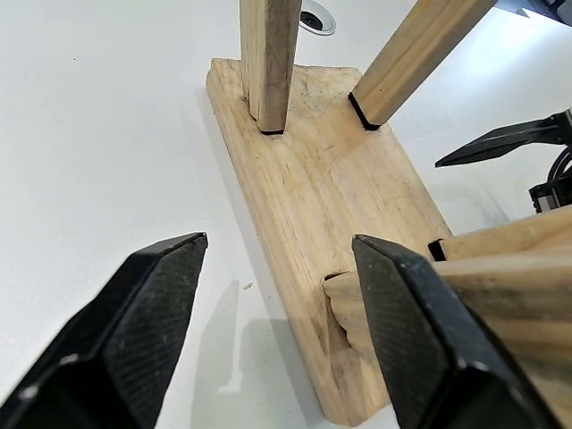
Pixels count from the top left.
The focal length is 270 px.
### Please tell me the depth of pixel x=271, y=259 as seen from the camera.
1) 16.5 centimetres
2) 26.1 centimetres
1

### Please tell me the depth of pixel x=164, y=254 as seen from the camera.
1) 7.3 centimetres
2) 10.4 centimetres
1

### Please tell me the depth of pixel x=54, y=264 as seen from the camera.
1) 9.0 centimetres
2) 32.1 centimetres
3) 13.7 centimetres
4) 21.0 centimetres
3

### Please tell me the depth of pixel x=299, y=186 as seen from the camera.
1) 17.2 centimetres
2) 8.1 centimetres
1

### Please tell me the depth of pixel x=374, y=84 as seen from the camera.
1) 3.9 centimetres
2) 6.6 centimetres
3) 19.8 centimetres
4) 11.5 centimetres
3

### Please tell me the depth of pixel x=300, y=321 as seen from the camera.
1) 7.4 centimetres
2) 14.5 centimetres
2

